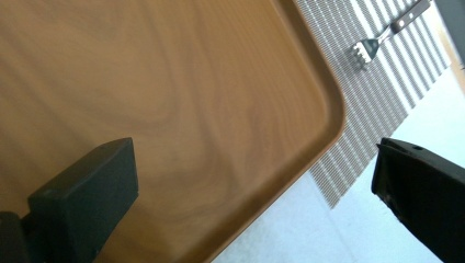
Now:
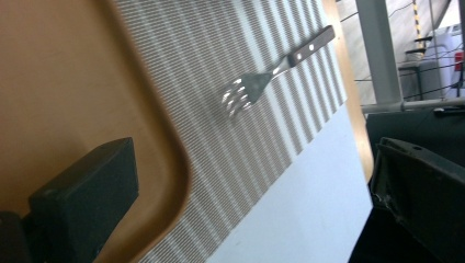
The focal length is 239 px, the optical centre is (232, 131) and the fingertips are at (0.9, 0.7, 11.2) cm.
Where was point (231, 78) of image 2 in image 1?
[352, 43]
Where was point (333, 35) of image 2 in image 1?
[428, 4]
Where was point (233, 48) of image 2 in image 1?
[349, 22]
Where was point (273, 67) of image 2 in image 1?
[380, 35]
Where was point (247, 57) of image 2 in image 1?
[359, 28]
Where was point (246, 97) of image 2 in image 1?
[363, 58]
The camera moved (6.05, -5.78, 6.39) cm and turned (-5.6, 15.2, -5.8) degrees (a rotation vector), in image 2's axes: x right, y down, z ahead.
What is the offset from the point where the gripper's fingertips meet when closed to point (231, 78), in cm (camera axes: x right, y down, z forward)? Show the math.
In image 1: (352, 43)
Lens distortion: small
Corrected for the turn = (352, 43) rotated by (5.6, -15.2, 5.8) degrees = (292, 34)
Shift in x = 292 - 231 = 61 px
Pixels from centre = 292 - 232 = 60 px
Depth = (focal length * move right - pixels from centre * move ahead) / shift = (239 * 6.05 - 60 * 6.39) / 61 = (1445.95 - 383.4) / 61 = 1062.55 / 61 = 17.4 cm
Right of the camera = (x - centre x) * depth / focal length = (231 - 232) * 17.4 / 239 = -0.1 cm
Down from the camera = (y - centre y) * depth / focal length = (78 - 131) * 17.4 / 239 = -3.9 cm
Offset = (right, down, depth) - fingertips = (-0.1, -3.9, 17.4) - (0.9, 0.7, 11.2) = (-1.0, -4.6, 6.2) cm
Between the fingers? no
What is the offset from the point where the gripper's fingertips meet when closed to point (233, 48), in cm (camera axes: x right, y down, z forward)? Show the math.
In image 1: (349, 22)
Lens distortion: small
Corrected for the turn = (349, 22) rotated by (5.6, -15.2, 5.8) degrees = (292, 13)
Shift in x = 292 - 233 = 59 px
Pixels from centre = 292 - 232 = 60 px
Depth = (focal length * move right - pixels from centre * move ahead) / shift = (239 * 6.05 - 60 * 6.39) / 59 = (1445.95 - 383.4) / 59 = 1062.55 / 59 = 18.0 cm
Right of the camera = (x - centre x) * depth / focal length = (233 - 232) * 18.0 / 239 = 0.1 cm
Down from the camera = (y - centre y) * depth / focal length = (48 - 131) * 18.0 / 239 = -6.3 cm
Offset = (right, down, depth) - fingertips = (0.1, -6.3, 18.0) - (0.9, 0.7, 11.2) = (-0.8, -7.0, 6.8) cm
Between the fingers? no
